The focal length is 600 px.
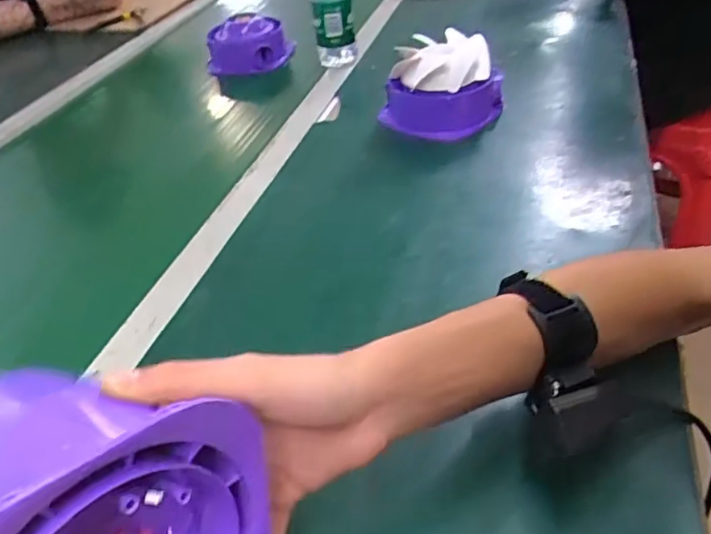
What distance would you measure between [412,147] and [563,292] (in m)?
0.379

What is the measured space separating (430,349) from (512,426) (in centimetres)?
12.2

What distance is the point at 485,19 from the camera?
39.18 inches

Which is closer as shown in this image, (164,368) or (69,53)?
(164,368)

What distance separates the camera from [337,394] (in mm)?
282

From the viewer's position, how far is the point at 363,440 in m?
0.296

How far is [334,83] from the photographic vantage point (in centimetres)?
88.8

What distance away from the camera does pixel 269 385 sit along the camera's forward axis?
26.4cm

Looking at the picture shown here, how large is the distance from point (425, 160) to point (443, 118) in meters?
0.055

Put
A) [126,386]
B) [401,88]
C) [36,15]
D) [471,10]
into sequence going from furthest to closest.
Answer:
1. [36,15]
2. [471,10]
3. [401,88]
4. [126,386]

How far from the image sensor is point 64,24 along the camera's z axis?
1172mm

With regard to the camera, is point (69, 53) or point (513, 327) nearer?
point (513, 327)

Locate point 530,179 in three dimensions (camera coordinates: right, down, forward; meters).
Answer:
(0.178, -0.089, 0.606)

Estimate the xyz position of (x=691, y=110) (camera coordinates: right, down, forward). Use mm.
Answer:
(671, -313, 1191)

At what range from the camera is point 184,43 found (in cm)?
131.5

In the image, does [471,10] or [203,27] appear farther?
[203,27]

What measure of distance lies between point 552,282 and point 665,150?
100.6 cm

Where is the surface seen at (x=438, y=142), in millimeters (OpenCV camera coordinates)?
(96, -145, 696)

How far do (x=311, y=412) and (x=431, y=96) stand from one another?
0.501 m

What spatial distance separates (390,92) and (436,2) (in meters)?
0.481

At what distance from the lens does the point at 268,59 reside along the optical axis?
94.1 centimetres

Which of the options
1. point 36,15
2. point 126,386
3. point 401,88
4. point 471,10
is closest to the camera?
point 126,386

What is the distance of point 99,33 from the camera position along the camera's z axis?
1190 mm
